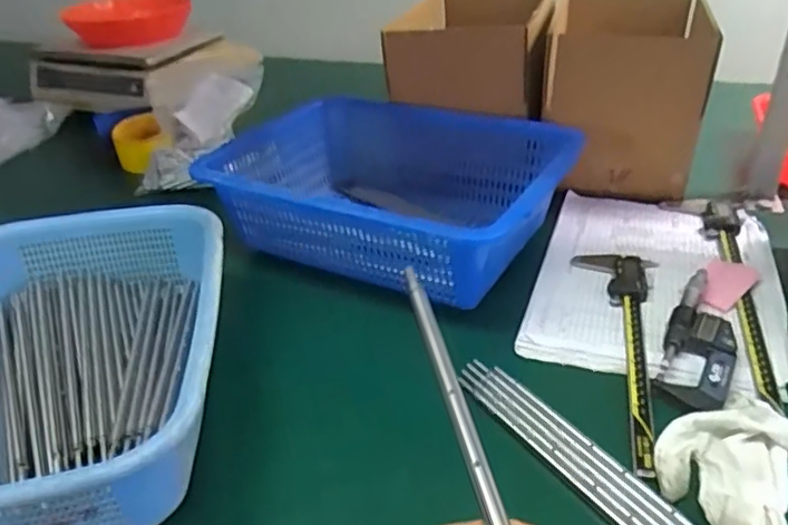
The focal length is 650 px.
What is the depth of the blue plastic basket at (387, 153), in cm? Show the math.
Edge pixels: (188, 170), (546, 216)
True size ≈ 39.3 cm
Apparent size = sqrt((546 - 188)^2 + (216 - 170)^2) = 361 px
Depth = focal length * true size / apparent size = 650 * 39.3 / 361 = 70.8 cm
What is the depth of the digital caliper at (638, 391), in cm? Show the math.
Edge pixels: (637, 256), (637, 476)
True size ≈ 18.6 cm
Apparent size = 476 - 256 = 220 px
Depth = focal length * true size / apparent size = 650 * 18.6 / 220 = 55.0 cm
